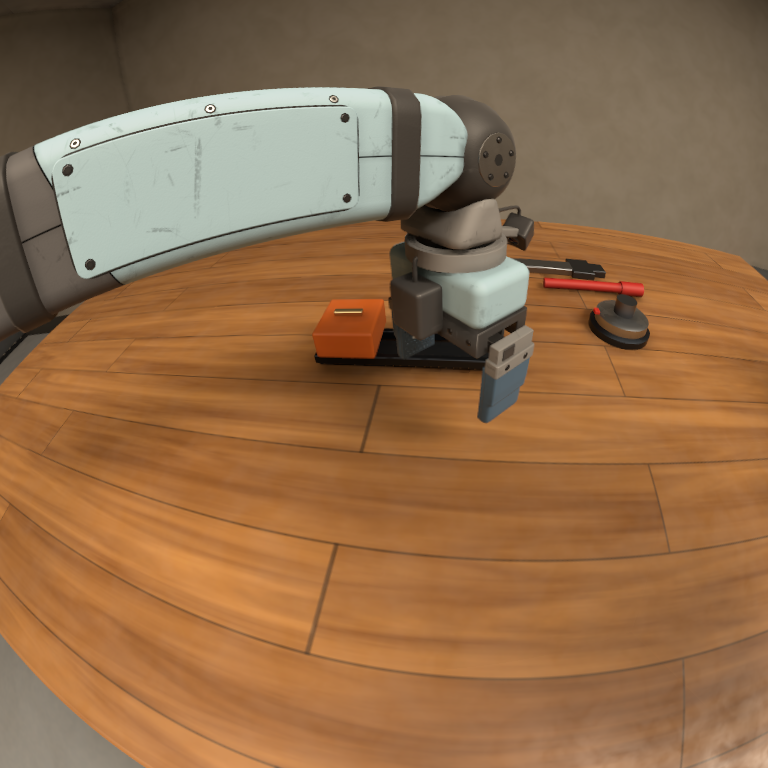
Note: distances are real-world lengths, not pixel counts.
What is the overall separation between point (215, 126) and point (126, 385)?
61.3 cm

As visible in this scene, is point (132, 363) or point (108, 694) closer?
point (108, 694)

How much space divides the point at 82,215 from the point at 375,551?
32.4 cm

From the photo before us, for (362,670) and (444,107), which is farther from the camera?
(362,670)

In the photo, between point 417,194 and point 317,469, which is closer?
point 417,194

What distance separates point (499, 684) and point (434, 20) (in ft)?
12.622

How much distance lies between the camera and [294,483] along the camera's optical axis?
377 mm

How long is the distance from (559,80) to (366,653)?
3826mm

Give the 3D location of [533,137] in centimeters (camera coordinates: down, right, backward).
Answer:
(-225.6, 136.8, -263.3)

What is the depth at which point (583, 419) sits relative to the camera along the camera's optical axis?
39.6cm

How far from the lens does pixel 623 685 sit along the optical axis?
18.0cm

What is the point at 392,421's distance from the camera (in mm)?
430

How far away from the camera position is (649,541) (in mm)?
271

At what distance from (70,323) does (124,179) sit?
116.1 centimetres

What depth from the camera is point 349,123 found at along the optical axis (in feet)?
0.396

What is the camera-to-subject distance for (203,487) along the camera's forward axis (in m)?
0.379

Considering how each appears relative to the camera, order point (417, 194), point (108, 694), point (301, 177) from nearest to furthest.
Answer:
point (301, 177)
point (417, 194)
point (108, 694)

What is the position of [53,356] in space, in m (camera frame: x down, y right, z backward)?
(-0.073, -0.878, -0.692)

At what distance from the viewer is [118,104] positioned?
8.397 feet

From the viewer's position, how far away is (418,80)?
8.109 feet

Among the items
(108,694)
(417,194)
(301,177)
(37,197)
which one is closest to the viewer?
(37,197)

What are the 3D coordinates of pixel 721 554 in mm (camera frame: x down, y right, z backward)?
(176, 349, -234)

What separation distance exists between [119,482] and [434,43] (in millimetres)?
3669
